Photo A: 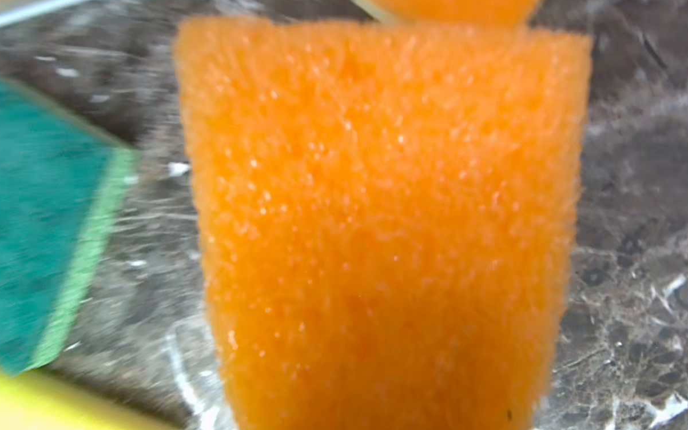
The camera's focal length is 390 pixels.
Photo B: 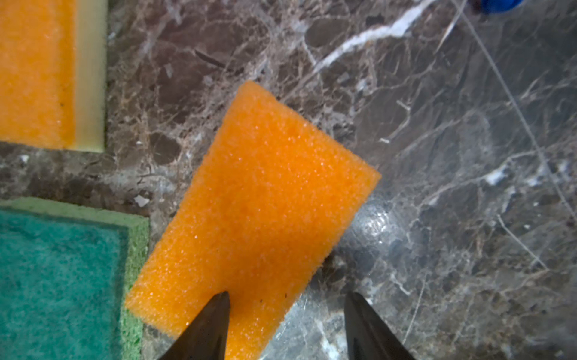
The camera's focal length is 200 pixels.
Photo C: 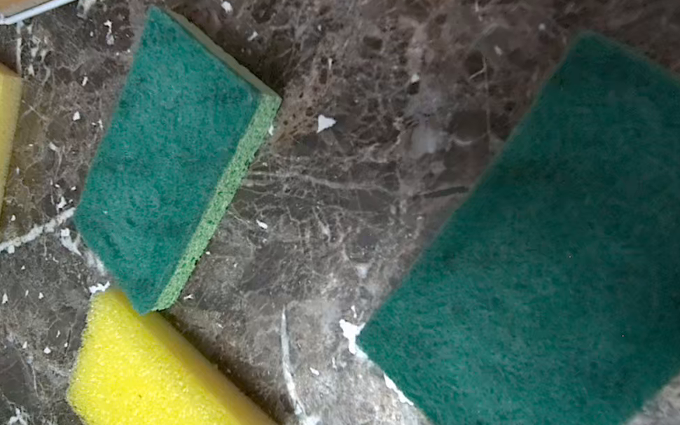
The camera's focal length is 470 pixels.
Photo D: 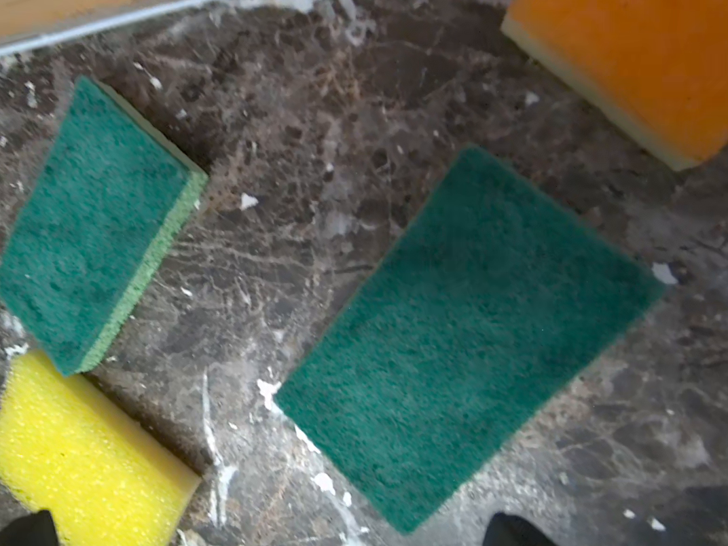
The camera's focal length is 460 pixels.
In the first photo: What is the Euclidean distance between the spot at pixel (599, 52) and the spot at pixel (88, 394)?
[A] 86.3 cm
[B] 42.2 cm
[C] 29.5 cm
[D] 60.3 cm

[C]

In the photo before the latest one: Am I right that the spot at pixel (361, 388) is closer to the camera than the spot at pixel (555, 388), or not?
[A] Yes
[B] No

[B]

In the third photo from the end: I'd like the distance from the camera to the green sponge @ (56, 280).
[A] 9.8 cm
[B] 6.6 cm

[A]

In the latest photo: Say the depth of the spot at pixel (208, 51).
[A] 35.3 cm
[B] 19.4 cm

[B]

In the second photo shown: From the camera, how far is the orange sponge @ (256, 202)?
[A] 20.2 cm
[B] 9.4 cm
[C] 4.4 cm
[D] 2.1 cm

[B]

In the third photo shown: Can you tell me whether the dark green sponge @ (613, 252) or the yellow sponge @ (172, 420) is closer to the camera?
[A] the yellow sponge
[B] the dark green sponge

[B]

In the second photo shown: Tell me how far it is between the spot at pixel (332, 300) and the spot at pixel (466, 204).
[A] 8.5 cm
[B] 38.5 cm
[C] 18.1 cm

[A]

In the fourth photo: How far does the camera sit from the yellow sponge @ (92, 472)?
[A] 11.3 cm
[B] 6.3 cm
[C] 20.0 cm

[C]

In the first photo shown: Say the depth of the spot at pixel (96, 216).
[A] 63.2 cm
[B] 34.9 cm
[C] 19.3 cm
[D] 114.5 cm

[C]

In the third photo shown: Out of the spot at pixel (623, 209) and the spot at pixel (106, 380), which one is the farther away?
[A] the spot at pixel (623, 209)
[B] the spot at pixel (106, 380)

[B]

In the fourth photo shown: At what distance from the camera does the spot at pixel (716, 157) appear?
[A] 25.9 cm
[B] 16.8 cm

[B]

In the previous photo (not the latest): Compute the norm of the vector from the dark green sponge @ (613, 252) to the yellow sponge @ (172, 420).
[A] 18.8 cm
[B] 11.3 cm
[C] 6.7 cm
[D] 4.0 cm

[A]

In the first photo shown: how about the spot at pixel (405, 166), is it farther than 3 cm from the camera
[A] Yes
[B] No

[A]

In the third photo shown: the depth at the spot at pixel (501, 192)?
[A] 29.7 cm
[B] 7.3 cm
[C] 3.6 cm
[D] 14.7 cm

[D]

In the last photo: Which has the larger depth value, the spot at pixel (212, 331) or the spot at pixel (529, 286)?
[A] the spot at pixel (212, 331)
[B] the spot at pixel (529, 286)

[A]

